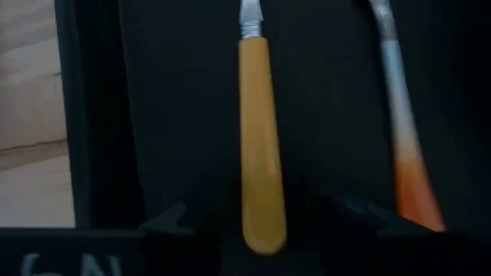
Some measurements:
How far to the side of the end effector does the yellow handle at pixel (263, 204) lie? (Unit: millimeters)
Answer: Left 4mm
